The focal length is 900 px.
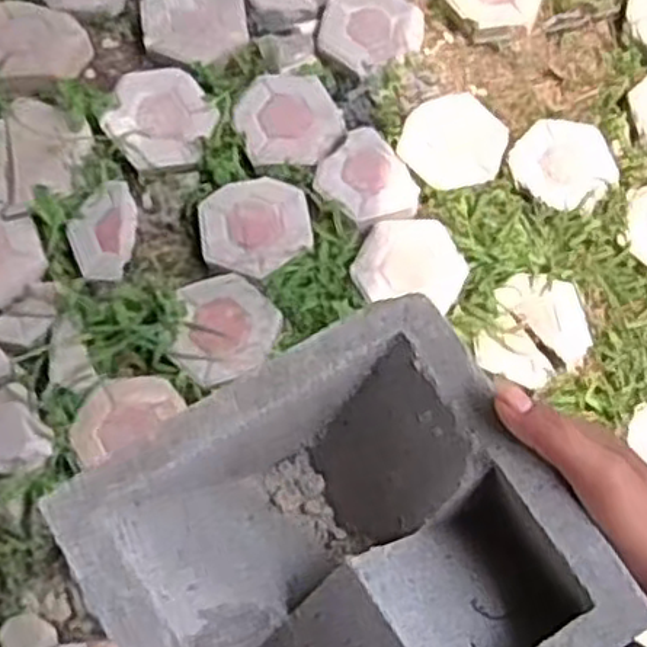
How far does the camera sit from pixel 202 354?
1680mm

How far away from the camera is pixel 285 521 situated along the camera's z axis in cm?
45.4

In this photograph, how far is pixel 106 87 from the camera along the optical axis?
1.89 meters

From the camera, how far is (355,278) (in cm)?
171.3

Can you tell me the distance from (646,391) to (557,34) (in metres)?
0.80

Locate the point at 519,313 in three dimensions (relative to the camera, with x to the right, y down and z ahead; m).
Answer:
(0.362, -0.017, 1.616)

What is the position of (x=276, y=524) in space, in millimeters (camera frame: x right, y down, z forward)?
(-22, 101, 451)

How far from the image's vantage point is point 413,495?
42.6cm

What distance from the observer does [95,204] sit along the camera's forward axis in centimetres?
180.6

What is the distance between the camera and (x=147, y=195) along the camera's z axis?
182.3 centimetres

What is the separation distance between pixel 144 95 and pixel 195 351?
1.736 feet

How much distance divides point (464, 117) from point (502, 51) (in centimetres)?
17.8

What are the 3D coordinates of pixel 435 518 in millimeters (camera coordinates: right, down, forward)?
(54, 93, 417)

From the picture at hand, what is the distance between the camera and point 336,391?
436 millimetres

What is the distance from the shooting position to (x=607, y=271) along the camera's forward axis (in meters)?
1.64

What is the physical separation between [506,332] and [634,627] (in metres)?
1.27

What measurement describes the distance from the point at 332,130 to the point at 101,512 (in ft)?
4.84

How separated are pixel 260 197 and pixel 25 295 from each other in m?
0.46
